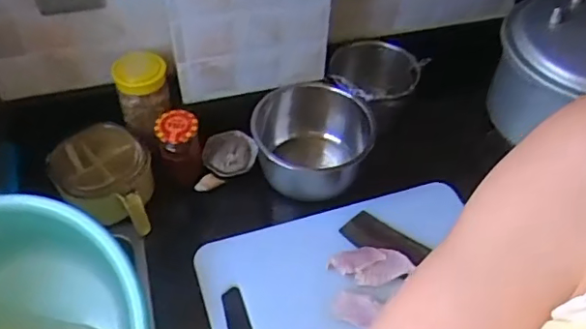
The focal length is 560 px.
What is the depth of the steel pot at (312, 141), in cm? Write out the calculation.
Opposite edges: (250, 132), (375, 132)
Physical size ≈ 20.6 cm
Apparent size = 375 − 250 = 125 px
Depth = focal length × physical size ÷ apparent size = 560 × 20.6 ÷ 125 = 92.3 cm
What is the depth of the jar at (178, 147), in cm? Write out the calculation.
Opposite edges: (176, 109), (184, 186)
Physical size ≈ 12.2 cm
Apparent size = √((184 − 176)² + (186 − 109)²) = 77 px
Depth = focal length × physical size ÷ apparent size = 560 × 12.2 ÷ 77 = 88.7 cm
